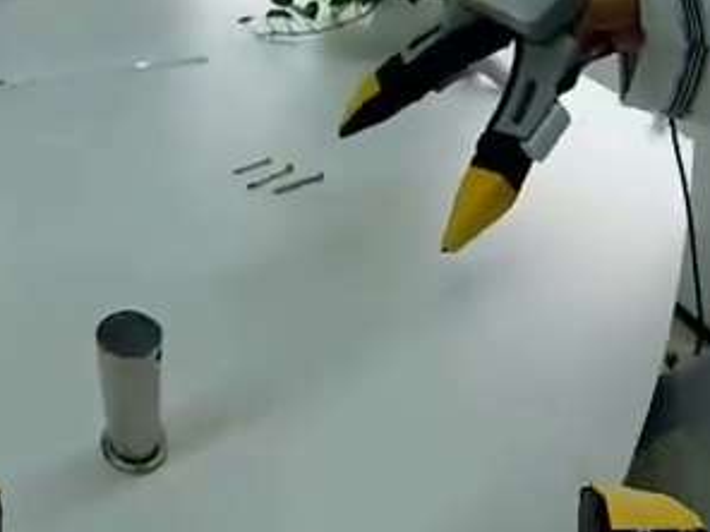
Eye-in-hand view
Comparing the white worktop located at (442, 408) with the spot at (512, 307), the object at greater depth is the spot at (512, 307).
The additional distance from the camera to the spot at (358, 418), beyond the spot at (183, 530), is 2.5 inches.
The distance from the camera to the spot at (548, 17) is 8.8 inches.
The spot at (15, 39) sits 20.3 inches from the camera.
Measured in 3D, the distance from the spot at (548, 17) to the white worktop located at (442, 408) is 7.9 inches.
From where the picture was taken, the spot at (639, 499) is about 3.8 inches away.
